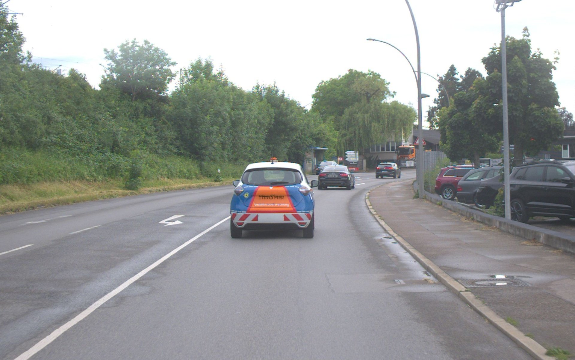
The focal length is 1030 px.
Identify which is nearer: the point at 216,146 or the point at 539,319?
the point at 539,319

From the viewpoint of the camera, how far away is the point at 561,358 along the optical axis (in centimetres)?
776

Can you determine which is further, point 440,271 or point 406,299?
point 440,271

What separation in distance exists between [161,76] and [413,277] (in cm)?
5203

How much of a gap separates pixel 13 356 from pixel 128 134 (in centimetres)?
4798

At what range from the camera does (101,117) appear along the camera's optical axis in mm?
52673

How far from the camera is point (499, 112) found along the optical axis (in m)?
28.1

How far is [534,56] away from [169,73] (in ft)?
131

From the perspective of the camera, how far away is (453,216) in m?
25.7

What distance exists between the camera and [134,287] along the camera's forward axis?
40.3 ft

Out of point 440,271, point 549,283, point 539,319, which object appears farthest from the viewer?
point 440,271

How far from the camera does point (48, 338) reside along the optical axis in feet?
28.5

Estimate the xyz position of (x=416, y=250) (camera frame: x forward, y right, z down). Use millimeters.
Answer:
(17631, 2247, 1258)

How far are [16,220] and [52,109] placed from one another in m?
20.1

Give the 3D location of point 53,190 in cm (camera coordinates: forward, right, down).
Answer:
(3812, -863, 51)

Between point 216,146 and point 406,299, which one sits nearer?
point 406,299

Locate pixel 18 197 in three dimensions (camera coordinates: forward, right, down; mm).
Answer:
(33925, -8844, 682)

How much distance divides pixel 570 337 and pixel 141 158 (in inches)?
1900

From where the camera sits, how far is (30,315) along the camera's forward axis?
10.1 m

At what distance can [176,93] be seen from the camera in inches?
2594

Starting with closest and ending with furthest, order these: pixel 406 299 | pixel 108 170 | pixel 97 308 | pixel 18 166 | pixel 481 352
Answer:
pixel 481 352 → pixel 97 308 → pixel 406 299 → pixel 18 166 → pixel 108 170

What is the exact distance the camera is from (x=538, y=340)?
8.60 meters

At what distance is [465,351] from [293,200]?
11.9 metres
